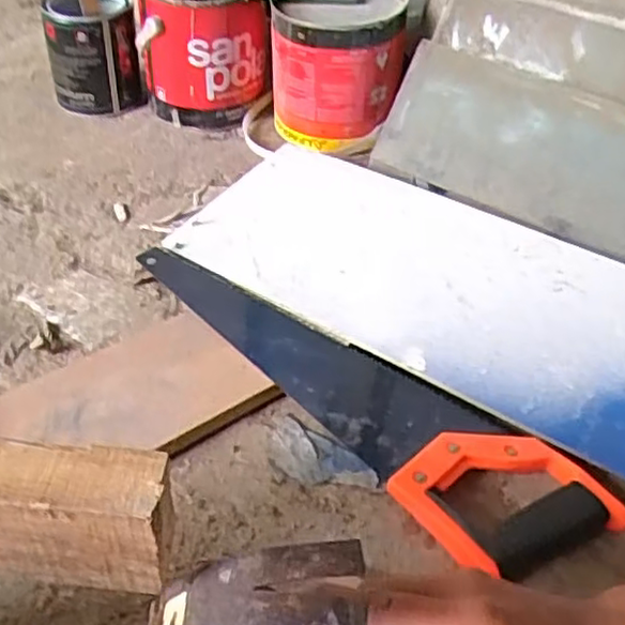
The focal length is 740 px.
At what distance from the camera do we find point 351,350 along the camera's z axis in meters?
0.623

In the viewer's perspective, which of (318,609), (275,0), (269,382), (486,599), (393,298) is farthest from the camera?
(275,0)

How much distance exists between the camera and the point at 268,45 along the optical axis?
2.718 ft

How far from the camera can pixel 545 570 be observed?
0.517 m

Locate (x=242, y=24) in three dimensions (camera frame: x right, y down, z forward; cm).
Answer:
(-7.6, -31.2, 79.3)

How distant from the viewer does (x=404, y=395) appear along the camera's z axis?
60.0 centimetres

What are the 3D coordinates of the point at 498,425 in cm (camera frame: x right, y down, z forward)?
(14.4, 8.8, 58.5)

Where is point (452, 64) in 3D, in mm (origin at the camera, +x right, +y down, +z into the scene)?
(149, -264, 788)

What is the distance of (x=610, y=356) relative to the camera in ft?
2.033

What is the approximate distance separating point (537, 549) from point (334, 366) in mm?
202

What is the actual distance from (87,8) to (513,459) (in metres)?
0.626

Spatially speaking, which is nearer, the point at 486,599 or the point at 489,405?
the point at 486,599

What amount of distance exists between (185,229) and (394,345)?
23.1 cm

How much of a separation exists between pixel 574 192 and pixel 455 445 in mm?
326

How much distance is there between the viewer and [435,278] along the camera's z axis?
67.1cm

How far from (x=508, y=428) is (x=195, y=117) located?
1.685ft

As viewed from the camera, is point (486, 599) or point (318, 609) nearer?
point (318, 609)

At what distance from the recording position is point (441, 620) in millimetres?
324

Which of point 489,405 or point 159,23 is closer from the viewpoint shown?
point 489,405

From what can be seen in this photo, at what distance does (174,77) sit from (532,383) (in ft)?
1.699

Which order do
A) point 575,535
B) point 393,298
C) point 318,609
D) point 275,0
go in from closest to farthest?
point 318,609 < point 575,535 < point 393,298 < point 275,0

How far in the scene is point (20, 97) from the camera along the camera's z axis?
0.906m

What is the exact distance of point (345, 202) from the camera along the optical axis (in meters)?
0.752
